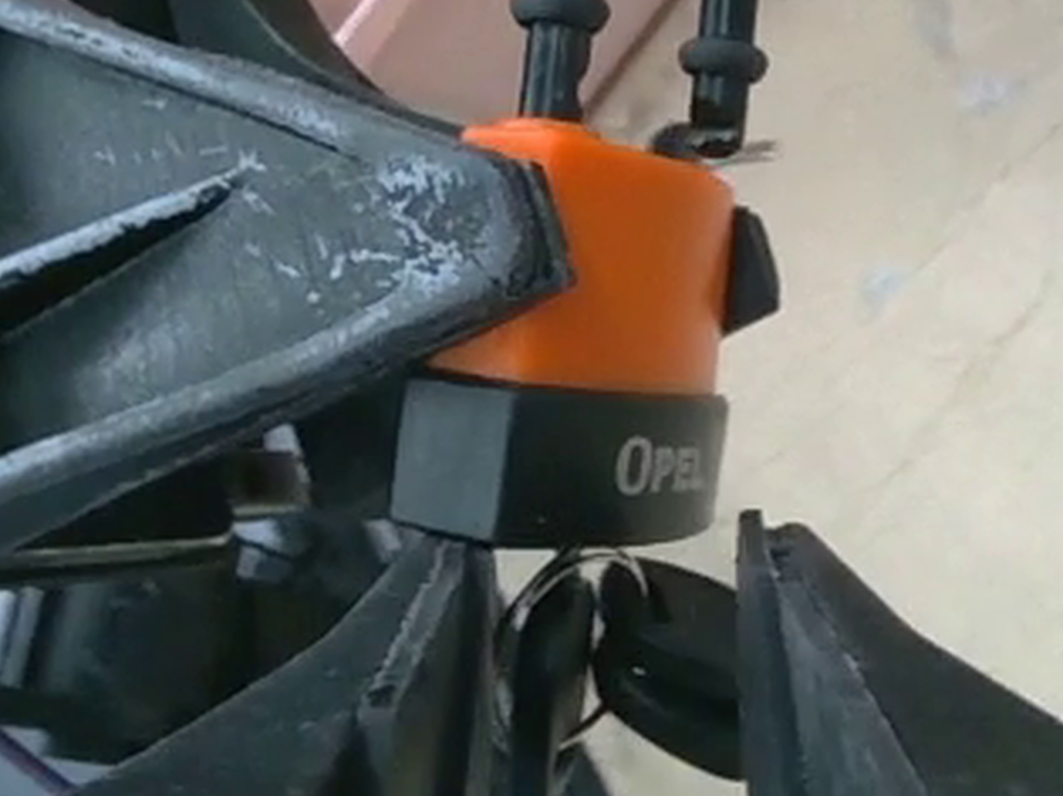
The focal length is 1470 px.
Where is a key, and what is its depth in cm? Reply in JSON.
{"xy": [629, 659], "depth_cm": 16.1}
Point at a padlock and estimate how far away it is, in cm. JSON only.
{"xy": [619, 301], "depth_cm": 15.2}
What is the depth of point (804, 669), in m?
0.097
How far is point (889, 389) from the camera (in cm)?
44.7
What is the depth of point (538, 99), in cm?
15.1
